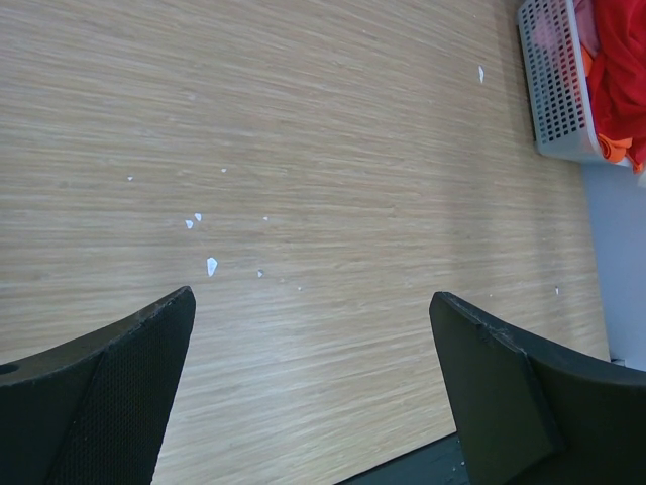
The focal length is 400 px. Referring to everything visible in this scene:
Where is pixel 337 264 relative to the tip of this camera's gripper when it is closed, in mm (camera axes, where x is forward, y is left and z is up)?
(276, -18, -3)

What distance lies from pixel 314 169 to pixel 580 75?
1.523ft

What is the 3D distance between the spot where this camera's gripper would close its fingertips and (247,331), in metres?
0.23

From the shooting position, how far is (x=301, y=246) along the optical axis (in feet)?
1.32

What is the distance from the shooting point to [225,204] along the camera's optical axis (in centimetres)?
36.5

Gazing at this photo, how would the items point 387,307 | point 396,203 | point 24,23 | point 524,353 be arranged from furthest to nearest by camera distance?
1. point 396,203
2. point 387,307
3. point 24,23
4. point 524,353

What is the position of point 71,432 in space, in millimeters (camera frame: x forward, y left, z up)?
(73, 47, -35)

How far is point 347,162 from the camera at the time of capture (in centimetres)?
45.2

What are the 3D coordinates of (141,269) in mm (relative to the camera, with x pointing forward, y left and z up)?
(318, 147, -20)

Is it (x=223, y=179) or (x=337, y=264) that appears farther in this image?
(x=337, y=264)

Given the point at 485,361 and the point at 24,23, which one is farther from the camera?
the point at 24,23

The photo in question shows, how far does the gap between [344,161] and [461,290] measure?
0.790 feet

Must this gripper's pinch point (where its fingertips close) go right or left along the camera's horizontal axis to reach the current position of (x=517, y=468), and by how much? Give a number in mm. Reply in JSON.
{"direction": "right", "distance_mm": 46}

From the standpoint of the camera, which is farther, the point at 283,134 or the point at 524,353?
the point at 283,134

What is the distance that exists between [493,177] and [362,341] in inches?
13.79

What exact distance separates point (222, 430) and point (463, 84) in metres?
0.57

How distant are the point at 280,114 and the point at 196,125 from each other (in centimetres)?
9.1

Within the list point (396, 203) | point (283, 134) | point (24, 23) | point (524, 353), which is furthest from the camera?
point (396, 203)

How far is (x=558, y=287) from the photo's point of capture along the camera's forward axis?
67.5 centimetres

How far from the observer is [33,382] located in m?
0.06

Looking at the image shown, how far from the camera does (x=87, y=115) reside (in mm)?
311

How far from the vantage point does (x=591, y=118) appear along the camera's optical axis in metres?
0.58

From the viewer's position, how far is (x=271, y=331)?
0.37 metres

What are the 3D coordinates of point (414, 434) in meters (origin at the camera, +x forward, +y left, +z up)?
(0.455, -0.104, -0.219)

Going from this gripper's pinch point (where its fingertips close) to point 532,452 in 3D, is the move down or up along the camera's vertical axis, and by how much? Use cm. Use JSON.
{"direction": "down", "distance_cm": 2.4}

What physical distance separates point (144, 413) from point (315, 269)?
12.12 inches

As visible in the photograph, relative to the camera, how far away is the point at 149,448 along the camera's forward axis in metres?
0.11
